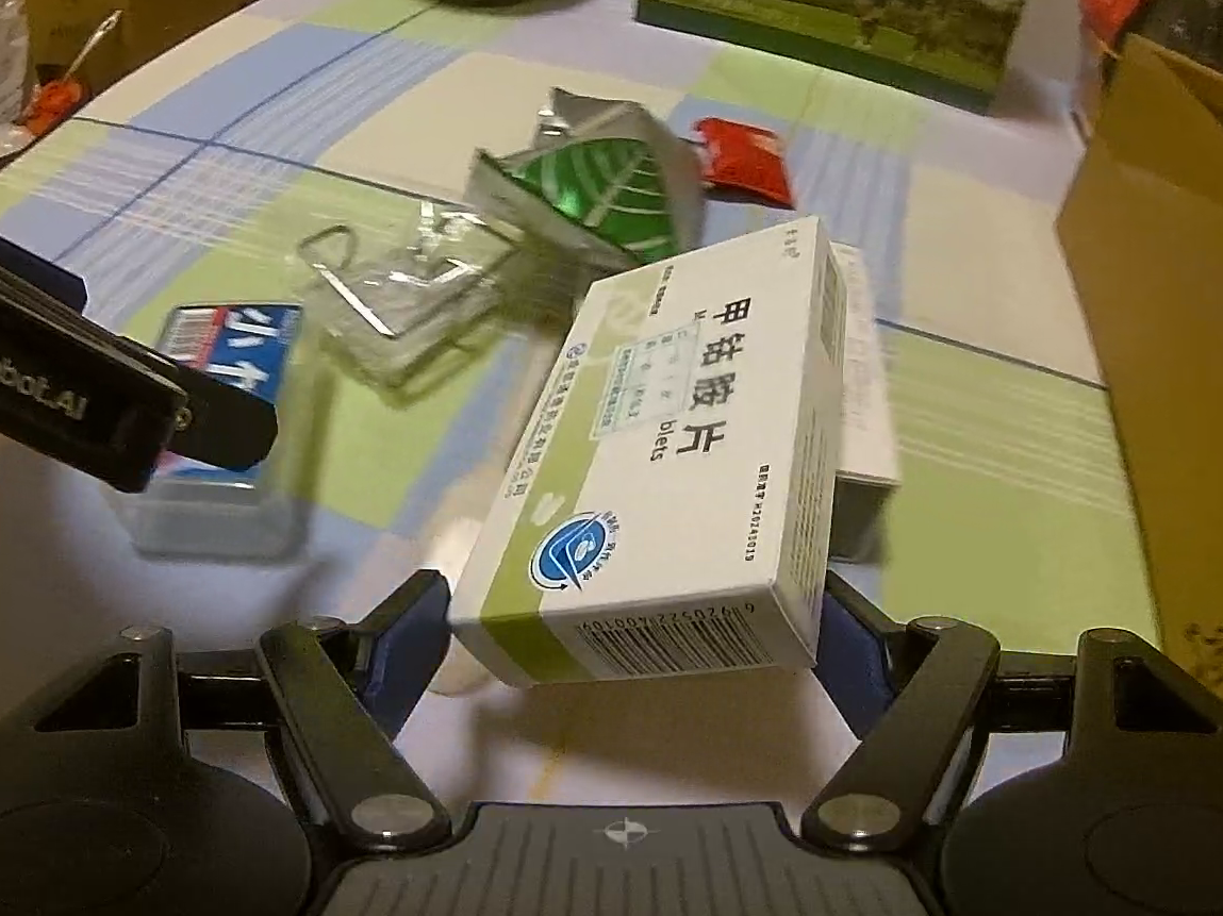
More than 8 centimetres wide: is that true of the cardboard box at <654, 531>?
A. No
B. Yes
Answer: A
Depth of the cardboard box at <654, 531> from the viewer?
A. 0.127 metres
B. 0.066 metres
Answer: A
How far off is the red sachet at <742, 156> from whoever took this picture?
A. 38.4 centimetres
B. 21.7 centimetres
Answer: A
